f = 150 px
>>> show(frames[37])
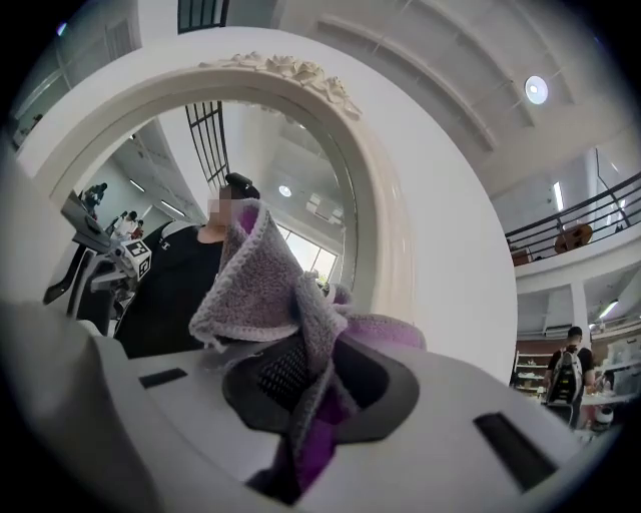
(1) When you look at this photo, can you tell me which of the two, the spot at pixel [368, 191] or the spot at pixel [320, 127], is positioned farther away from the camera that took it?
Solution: The spot at pixel [320, 127], it's more distant.
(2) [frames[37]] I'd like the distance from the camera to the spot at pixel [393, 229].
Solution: About 11.9cm from the camera.
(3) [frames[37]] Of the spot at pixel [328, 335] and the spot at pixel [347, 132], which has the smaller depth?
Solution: It's the spot at pixel [328, 335].
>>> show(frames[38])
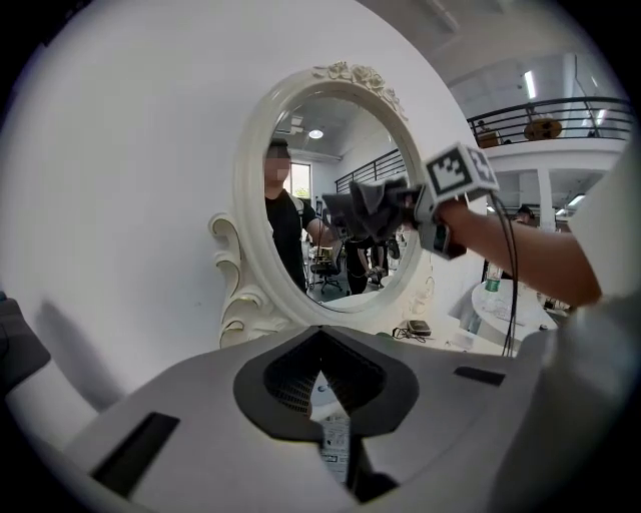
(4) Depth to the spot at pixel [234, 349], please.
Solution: 6.7cm.
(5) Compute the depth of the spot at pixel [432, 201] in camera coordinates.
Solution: 17.4cm or so.
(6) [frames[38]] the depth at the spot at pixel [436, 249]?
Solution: The depth is 20.3cm.
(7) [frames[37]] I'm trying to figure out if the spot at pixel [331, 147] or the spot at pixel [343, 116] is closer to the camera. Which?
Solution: The nearer one is the spot at pixel [343, 116].
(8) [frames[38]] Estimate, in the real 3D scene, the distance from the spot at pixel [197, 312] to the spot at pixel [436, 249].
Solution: That's roughly 43.0cm.
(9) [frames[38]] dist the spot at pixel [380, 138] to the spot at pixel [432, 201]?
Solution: Around 513.7cm, point to point.
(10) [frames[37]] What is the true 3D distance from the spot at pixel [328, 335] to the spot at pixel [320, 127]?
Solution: Looks like 25.5cm.
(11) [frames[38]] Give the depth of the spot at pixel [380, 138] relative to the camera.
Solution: Maybe 367.8cm.
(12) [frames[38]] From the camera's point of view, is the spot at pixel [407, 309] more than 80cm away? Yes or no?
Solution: no
